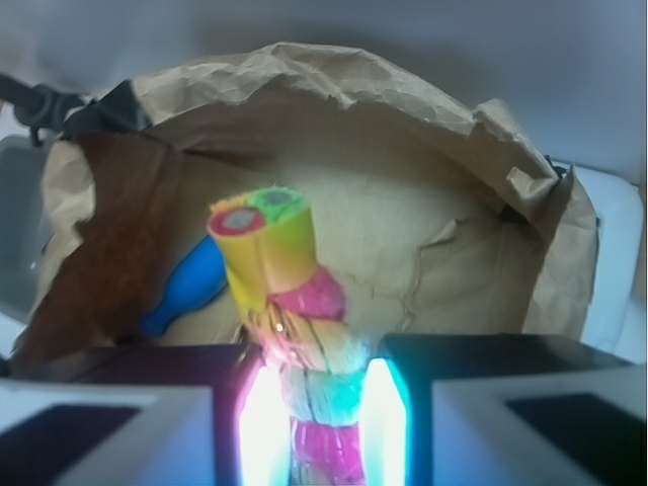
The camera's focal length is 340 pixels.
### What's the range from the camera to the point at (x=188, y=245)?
9.7 in

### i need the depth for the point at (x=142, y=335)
9.6 in

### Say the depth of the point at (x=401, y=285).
8.7 in

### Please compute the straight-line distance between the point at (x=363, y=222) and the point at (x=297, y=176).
2.2 in

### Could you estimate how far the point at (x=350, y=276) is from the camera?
8.9 in

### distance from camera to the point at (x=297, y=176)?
9.3 in

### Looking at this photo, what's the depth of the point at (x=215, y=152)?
9.4 in

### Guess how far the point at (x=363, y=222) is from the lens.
9.1 in

